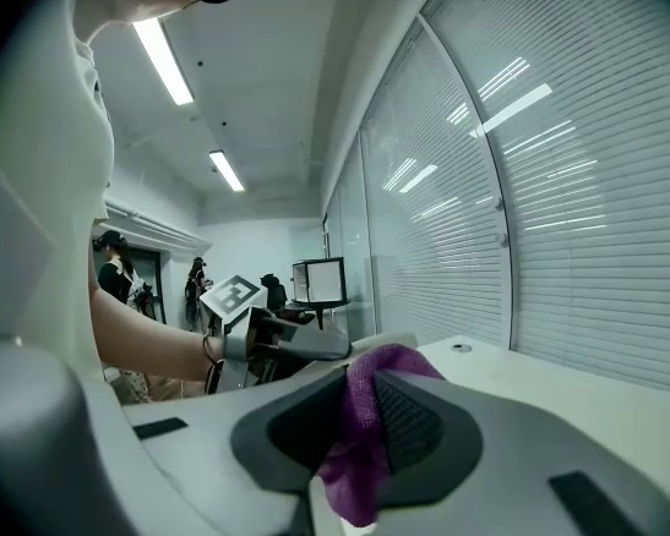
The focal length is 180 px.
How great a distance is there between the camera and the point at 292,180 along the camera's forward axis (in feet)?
14.197

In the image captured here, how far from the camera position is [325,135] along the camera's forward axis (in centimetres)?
290.2

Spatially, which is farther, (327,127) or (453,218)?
(327,127)

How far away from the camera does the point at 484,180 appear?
17.41 inches

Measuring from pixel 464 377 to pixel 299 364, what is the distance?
1.234ft

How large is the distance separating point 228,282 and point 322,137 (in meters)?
3.584

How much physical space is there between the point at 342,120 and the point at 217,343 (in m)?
2.705

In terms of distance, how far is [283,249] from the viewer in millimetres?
4340

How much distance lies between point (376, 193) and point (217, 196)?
176.98 inches

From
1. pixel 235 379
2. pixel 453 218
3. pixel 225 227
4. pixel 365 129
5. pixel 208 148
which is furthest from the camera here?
pixel 225 227

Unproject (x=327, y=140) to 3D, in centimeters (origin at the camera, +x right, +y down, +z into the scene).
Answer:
(-18.3, -232.3, 303.3)

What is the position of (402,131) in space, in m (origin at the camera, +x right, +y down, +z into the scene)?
(0.357, -0.781, 0.876)

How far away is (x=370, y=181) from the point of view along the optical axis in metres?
1.386

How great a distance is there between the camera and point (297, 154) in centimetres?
340.9

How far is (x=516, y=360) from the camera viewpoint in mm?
307

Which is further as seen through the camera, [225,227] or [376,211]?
[225,227]

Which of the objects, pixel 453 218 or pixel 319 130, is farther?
pixel 319 130

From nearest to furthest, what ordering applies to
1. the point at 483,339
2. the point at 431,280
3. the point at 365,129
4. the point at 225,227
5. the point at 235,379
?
the point at 235,379
the point at 483,339
the point at 431,280
the point at 365,129
the point at 225,227

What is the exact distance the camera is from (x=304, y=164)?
3.630 m

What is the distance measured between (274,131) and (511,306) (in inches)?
144.27

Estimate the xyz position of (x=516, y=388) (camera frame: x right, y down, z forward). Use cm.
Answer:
(35.1, 23.8, 21.8)

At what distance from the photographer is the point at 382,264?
50.32 inches

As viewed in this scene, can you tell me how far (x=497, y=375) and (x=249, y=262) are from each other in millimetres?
4576
